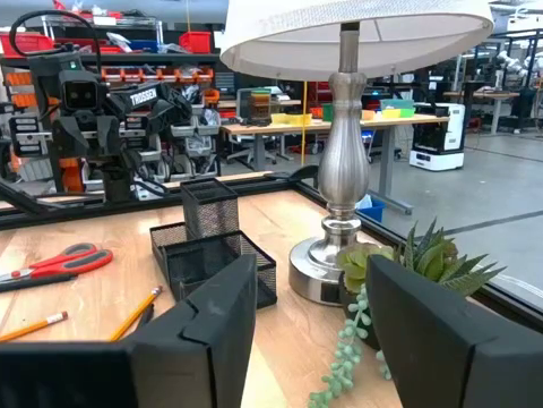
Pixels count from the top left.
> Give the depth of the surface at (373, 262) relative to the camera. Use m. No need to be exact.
0.10m.
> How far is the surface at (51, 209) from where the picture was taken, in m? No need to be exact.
0.66m.
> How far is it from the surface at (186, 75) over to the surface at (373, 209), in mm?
1539mm.
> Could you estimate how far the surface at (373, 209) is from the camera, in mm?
2604mm.
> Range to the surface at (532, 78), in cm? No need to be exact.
530cm.
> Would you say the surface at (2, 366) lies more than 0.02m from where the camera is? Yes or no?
Yes.
